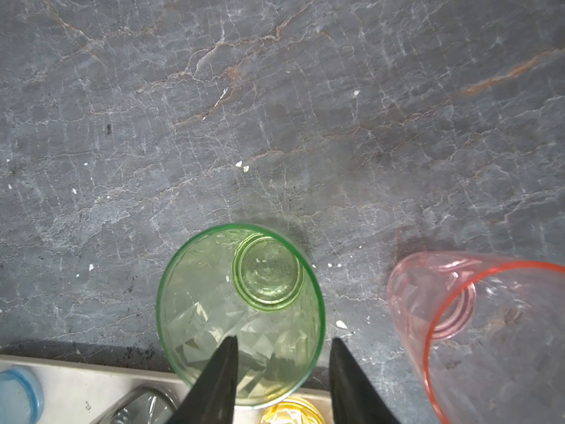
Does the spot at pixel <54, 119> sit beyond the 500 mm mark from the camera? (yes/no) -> no
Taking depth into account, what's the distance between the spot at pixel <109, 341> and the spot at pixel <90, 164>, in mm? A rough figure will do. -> 158 mm
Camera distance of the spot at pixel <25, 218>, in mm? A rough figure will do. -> 233 mm
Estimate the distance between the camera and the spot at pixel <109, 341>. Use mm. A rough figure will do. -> 223 mm
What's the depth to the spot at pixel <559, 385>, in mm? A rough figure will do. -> 177 mm
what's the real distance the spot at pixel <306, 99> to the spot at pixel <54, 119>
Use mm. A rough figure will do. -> 240 mm
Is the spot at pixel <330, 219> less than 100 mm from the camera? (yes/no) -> no
